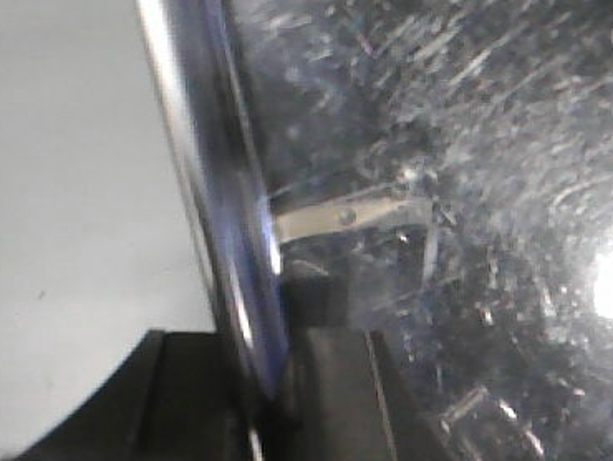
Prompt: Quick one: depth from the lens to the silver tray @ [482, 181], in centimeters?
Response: 15.6

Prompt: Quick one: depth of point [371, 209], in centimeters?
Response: 15.3

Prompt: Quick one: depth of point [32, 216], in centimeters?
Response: 112.6

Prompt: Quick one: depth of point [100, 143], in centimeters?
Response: 117.3

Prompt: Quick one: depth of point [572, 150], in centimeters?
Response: 15.5

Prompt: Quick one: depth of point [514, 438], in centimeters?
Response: 16.7

